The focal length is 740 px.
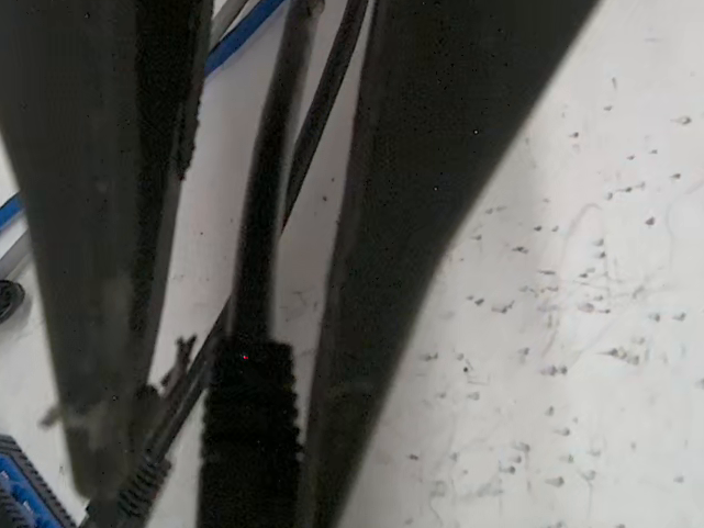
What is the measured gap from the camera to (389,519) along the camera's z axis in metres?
0.18

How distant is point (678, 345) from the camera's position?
0.551ft

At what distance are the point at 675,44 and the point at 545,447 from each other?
96mm

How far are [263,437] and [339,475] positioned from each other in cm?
1.9

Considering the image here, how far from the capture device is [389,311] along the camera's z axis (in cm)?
6.7

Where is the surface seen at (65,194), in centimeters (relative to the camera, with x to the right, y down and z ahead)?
(-2.5, -0.6, 6.2)

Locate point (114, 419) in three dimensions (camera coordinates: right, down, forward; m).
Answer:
(-0.024, 0.014, 0.073)

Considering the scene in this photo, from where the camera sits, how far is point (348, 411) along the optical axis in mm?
71

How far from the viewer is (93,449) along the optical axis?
0.07 meters

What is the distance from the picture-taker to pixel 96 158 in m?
0.06

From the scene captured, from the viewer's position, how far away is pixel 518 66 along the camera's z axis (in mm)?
57

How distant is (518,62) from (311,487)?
0.04 meters

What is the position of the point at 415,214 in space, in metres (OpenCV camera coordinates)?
(0.005, -0.004, 0.062)

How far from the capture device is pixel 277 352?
9.8 centimetres

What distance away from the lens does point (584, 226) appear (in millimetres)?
184
